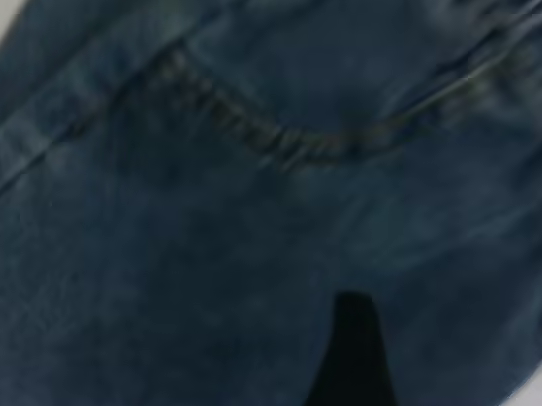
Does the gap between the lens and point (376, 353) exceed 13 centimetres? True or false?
False
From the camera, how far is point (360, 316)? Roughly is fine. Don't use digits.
Eleven centimetres
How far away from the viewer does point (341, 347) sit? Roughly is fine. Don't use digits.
Ten centimetres
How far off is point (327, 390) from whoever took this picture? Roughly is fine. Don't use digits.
Nine centimetres
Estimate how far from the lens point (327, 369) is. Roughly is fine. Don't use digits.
Ten centimetres
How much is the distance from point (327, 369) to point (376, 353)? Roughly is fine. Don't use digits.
One centimetre
